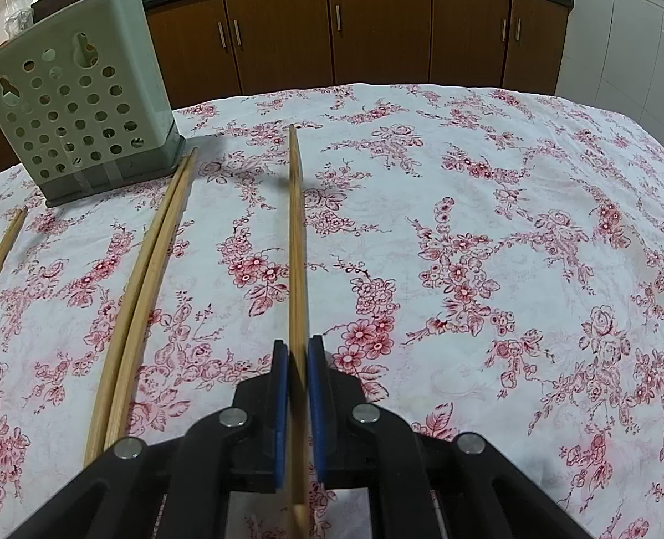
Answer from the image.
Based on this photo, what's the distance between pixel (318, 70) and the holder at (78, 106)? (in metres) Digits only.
1.251
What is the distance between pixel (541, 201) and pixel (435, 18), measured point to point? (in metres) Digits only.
1.320
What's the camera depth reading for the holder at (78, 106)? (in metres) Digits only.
0.160
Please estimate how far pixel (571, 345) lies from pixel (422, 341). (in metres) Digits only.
0.076
